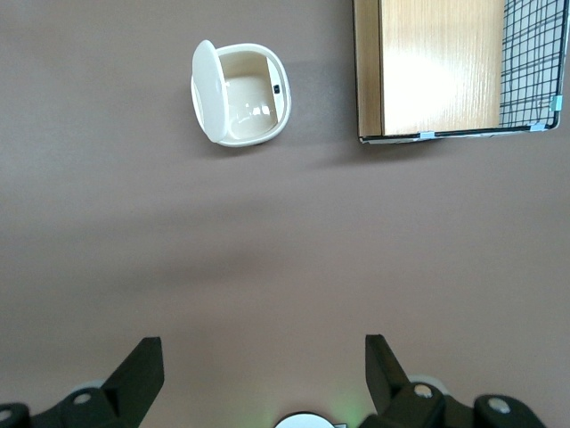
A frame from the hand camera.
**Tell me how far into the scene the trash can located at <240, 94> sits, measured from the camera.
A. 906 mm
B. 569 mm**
B. 569 mm

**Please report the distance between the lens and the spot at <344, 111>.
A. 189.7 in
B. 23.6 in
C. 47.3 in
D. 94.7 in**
B. 23.6 in

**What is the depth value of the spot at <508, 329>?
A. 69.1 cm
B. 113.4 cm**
A. 69.1 cm

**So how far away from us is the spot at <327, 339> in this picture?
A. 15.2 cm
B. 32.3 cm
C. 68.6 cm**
C. 68.6 cm

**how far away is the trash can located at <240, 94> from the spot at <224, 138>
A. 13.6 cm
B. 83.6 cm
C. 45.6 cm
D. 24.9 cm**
A. 13.6 cm

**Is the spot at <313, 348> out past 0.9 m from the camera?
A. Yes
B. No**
B. No

